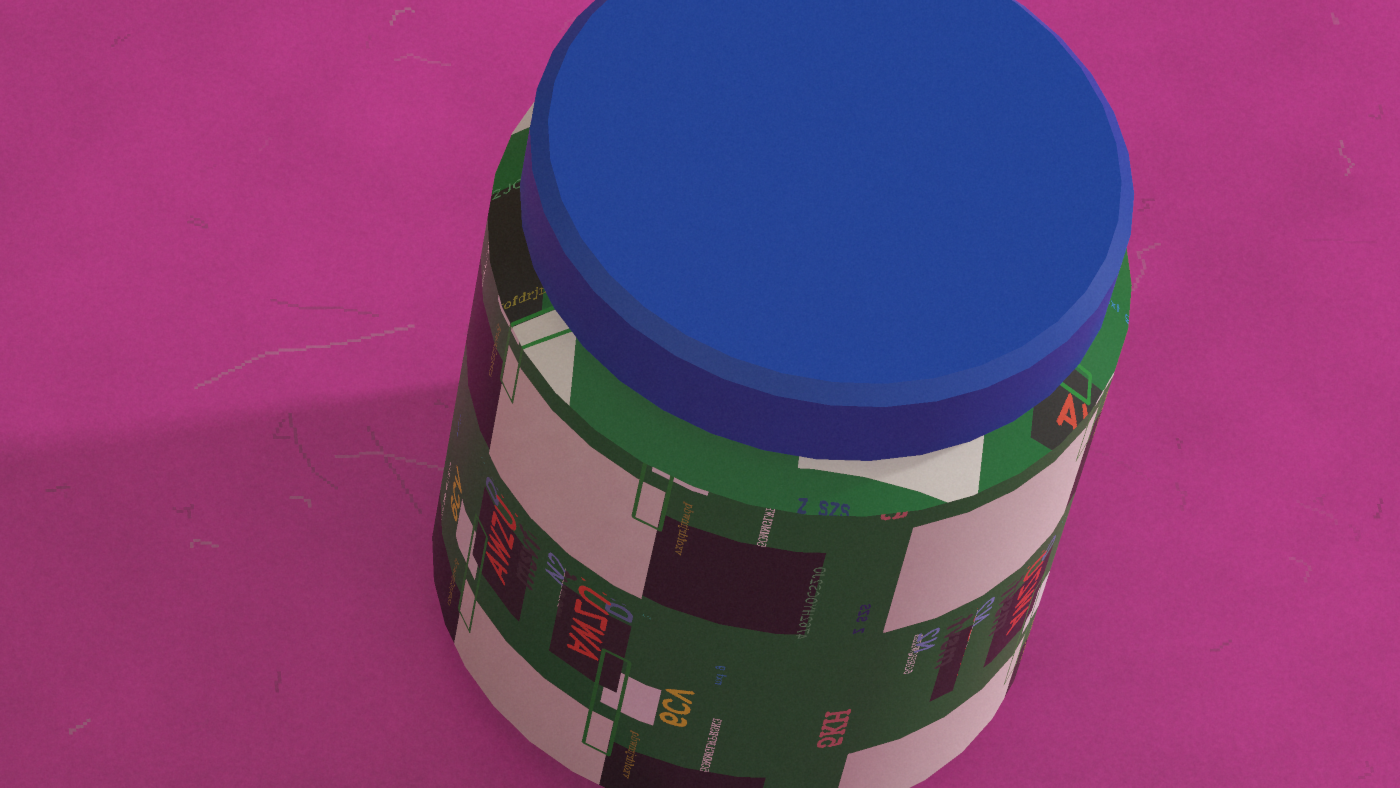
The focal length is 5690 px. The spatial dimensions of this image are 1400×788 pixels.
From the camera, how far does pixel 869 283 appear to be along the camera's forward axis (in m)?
0.69

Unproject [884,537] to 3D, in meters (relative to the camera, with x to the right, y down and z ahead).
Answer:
(0.023, 0.018, 0.700)

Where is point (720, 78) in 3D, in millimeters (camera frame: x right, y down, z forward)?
(3, -39, 707)

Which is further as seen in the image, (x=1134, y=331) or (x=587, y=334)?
(x=1134, y=331)

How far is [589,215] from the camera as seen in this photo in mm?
691

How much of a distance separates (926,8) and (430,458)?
0.360ft

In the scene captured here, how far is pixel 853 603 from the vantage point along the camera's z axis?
0.71m

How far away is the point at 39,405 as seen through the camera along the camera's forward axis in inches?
30.76

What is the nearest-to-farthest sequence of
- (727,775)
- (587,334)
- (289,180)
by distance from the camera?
(587,334) < (727,775) < (289,180)

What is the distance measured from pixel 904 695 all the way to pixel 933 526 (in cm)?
3.9

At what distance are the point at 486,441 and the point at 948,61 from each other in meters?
0.08

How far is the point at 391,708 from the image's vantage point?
75.9 centimetres

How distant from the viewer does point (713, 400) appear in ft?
2.25

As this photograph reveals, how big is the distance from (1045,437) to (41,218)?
16.9 centimetres

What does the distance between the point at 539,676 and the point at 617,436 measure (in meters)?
0.06

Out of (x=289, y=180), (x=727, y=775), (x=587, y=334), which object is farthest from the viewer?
(x=289, y=180)

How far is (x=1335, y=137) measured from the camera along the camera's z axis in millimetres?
843

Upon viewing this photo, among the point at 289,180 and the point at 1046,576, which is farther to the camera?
the point at 289,180

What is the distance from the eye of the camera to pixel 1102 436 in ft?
2.64

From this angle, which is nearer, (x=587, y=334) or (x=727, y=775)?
(x=587, y=334)

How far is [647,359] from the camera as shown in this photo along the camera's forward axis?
2.253ft

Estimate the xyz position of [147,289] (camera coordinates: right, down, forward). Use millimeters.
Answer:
(-77, -15, 796)
